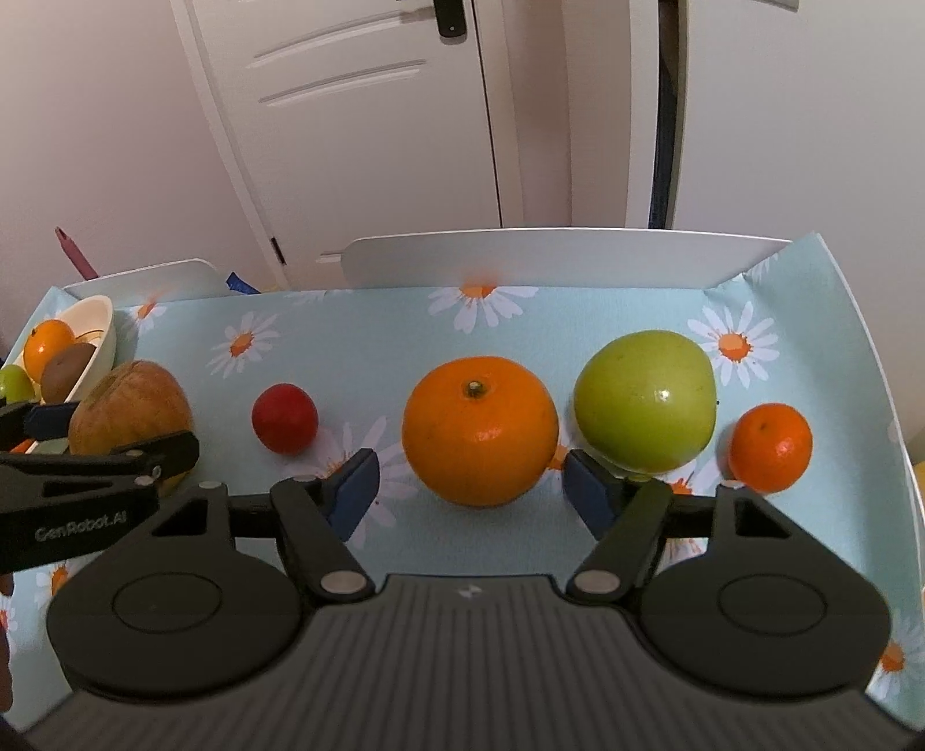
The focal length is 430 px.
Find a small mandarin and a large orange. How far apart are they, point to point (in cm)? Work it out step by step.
Small mandarin: pixel (769, 448), depth: about 13.1 cm
Large orange: pixel (480, 431), depth: about 14.2 cm
Difference across the image: about 11.0 cm
Depth difference = 14.2 - 13.1 = 1.1 cm
Total distance = sqrt(difference across the image^2 + depth difference^2) = sqrt(11.0^2 + 1.1^2) = 11.1 cm
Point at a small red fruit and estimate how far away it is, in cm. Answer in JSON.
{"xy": [285, 417], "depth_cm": 18.0}
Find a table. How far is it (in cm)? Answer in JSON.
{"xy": [376, 353], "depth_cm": 23.0}
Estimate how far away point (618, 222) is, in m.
0.33
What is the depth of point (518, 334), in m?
0.22
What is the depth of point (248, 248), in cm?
131.0
